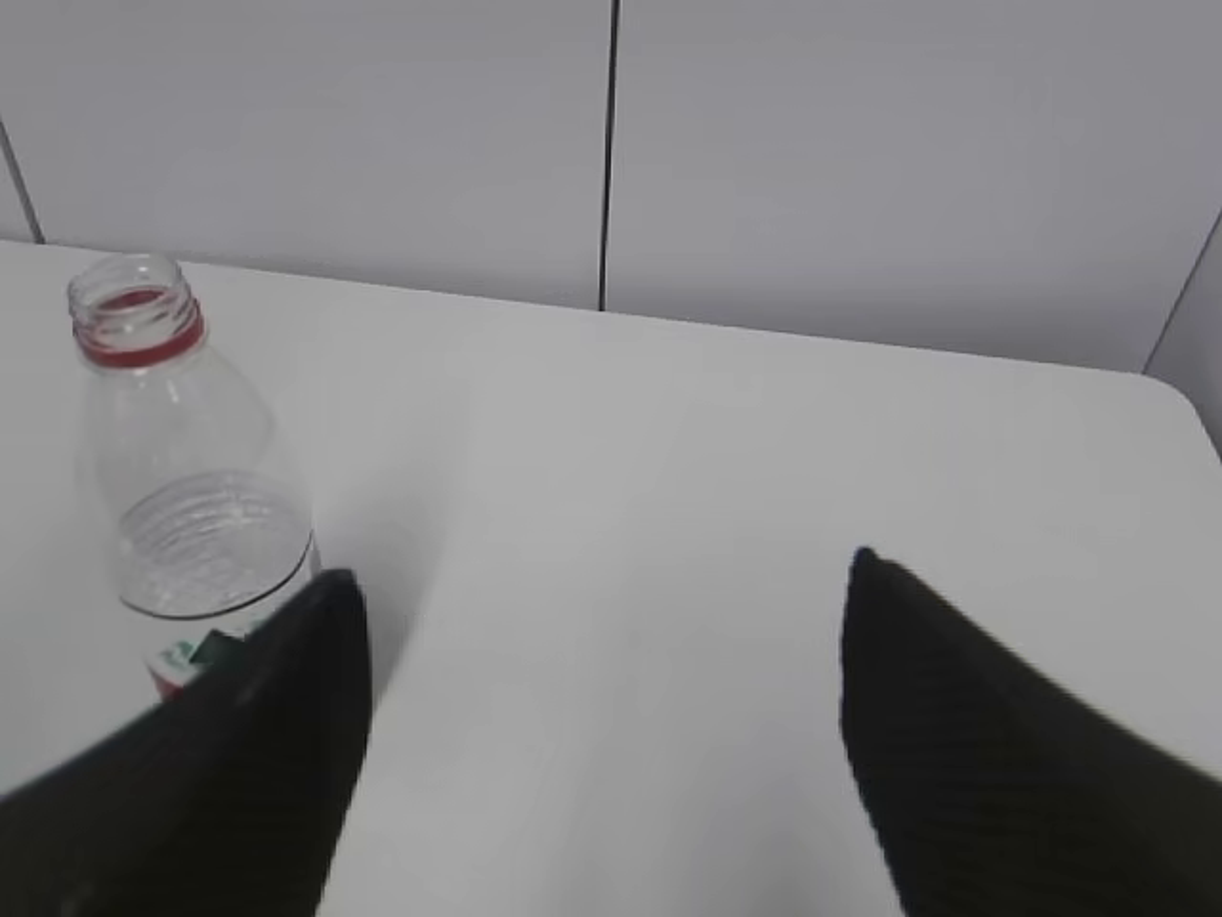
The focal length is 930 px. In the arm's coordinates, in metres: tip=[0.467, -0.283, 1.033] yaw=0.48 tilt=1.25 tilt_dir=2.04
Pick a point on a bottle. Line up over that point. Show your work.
Bottle: pixel (188, 482)
Going straight down, the gripper lands: below the picture
Offset right in the picture ≈ -0.110 m
Offset up in the picture ≈ 0.115 m
Picture right, in the arm's axes = (cos(yaw), sin(yaw)) = (cos(0.48), sin(0.48)) = (0.887, 0.462)
Picture up, in the arm's axes = (-sin(yaw), cos(yaw)) = (-0.462, 0.887)
Move = offset right × picture right + offset up × picture up = -0.110 × (0.887, 0.462) + 0.115 × (-0.462, 0.887) = (-0.151, 0.051) m
Goal = tip + move = (0.467, -0.283) + (-0.151, 0.051) = (0.316, -0.232) m
Distance to move = √((-0.151)² + 0.051²) = 0.159 m
Lined up before moving (within 0.02 m)? 0.159 ≥ 0.02, so no
